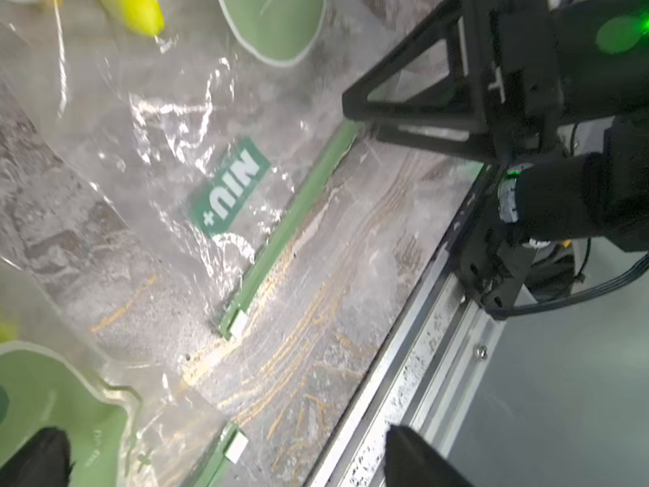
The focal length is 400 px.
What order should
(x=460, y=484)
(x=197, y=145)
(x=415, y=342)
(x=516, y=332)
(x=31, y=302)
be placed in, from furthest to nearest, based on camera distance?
(x=516, y=332) → (x=415, y=342) → (x=197, y=145) → (x=31, y=302) → (x=460, y=484)

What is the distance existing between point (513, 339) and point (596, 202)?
12.2cm

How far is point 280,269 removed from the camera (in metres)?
0.265

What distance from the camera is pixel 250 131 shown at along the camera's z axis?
258 millimetres

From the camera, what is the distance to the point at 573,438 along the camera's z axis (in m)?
0.432

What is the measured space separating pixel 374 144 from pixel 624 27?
144mm

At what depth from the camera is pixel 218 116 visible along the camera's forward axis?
0.245 meters

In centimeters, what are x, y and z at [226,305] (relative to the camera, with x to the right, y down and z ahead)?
(-5.9, 3.4, 23.5)

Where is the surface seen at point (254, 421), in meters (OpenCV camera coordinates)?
(-0.044, 0.100, 0.246)

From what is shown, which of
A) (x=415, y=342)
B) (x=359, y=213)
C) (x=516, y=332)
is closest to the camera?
(x=359, y=213)

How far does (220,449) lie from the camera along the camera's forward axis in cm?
22.9

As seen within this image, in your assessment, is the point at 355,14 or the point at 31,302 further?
the point at 355,14

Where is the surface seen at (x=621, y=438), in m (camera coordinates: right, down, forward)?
(0.275, 0.175, 0.480)

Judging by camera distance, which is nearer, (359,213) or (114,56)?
(114,56)

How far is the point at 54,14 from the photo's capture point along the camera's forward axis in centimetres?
18.9

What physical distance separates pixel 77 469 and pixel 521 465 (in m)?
0.360

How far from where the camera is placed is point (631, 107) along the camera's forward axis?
24.0cm

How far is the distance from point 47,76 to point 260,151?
13.1 cm

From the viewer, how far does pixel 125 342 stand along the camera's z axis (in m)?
0.199

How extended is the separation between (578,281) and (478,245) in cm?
11.3

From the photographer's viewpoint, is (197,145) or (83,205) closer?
(83,205)

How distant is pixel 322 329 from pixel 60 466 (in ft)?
0.666

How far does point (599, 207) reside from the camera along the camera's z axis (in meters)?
0.336
